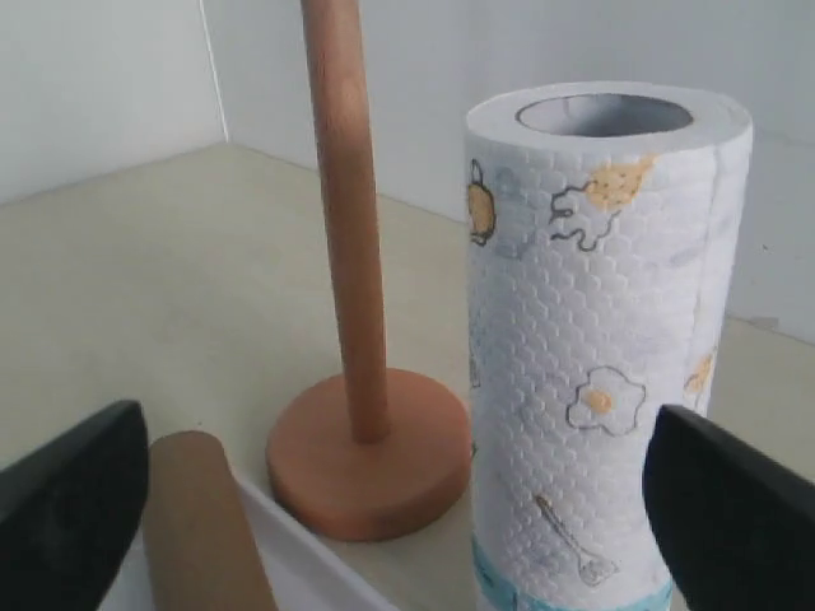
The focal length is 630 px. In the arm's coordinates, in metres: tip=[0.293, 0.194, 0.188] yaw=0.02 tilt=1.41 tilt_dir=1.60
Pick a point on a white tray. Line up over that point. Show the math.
White tray: at (293, 553)
Where the gripper would land: below the image
Offset right in the image ≈ -0.072 m
Offset up in the image ≈ 0.139 m
Image right, in the arm's axes = (cos(yaw), sin(yaw)) = (cos(0.02), sin(0.02)) = (1.000, 0.020)
Image up, in the arm's axes = (-sin(yaw), cos(yaw)) = (-0.020, 1.000)
Move = offset right × image right + offset up × image up = -0.072 × (1.000, 0.020) + 0.139 × (-0.020, 1.000) = (-0.075, 0.138) m
Target = tip + move = (0.293, 0.194) + (-0.075, 0.138) = (0.218, 0.332) m
Distance to move = √((-0.075)² + 0.138²) = 0.157 m
Already lined up (within 0.02 m)? 0.157 ≥ 0.02, so no
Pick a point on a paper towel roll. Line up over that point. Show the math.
Paper towel roll: at (606, 185)
Where the gripper would land: below the image
Offset right in the image ≈ 0.053 m
Offset up in the image ≈ 0.057 m
Image right, in the arm's axes = (cos(yaw), sin(yaw)) = (cos(0.02), sin(0.02)) = (1.000, 0.020)
Image up, in the arm's axes = (-sin(yaw), cos(yaw)) = (-0.020, 1.000)
Move = offset right × image right + offset up × image up = 0.053 × (1.000, 0.020) + 0.057 × (-0.020, 1.000) = (0.052, 0.058) m
Target = tip + move = (0.293, 0.194) + (0.052, 0.058) = (0.345, 0.252) m
Distance to move = √(0.052² + 0.058²) = 0.078 m
Already lined up (within 0.02 m)? 0.078 ≥ 0.02, so no
